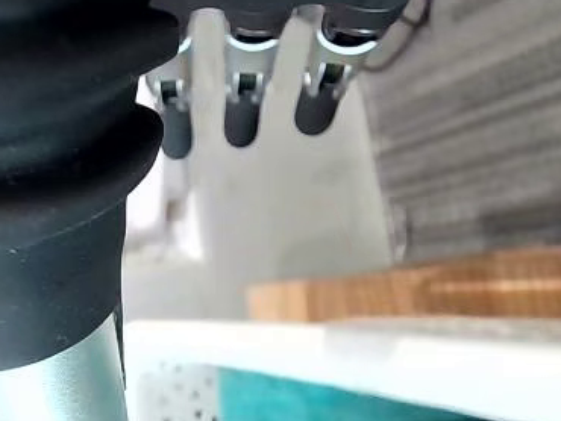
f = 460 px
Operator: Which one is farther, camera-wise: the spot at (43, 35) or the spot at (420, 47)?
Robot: The spot at (420, 47).
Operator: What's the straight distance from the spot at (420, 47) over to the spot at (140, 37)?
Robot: 684 mm.
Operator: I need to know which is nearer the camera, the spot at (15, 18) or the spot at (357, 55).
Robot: The spot at (15, 18).
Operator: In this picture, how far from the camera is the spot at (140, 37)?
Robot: 48 mm.
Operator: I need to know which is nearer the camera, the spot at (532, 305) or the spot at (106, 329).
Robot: The spot at (106, 329).
